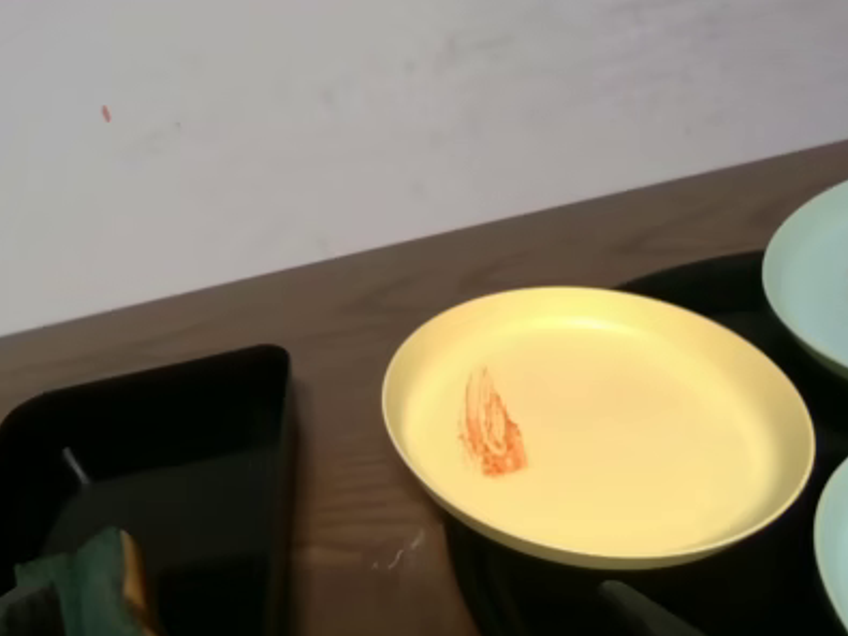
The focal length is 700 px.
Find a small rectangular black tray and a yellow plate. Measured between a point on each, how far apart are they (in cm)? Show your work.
Small rectangular black tray: pixel (149, 454), depth ~ 44.7 cm
Yellow plate: pixel (602, 428), depth ~ 33.2 cm
Gap across the image ~ 24.6 cm
Depth gap = 44.7 - 33.2 = 11.5 cm
Distance = sqrt(gap across the image**2 + depth gap**2) = sqrt(24.6**2 + 11.5**2) = 27.2 cm
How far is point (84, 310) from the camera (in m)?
0.66
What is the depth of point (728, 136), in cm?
56.0
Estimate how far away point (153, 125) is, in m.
0.57
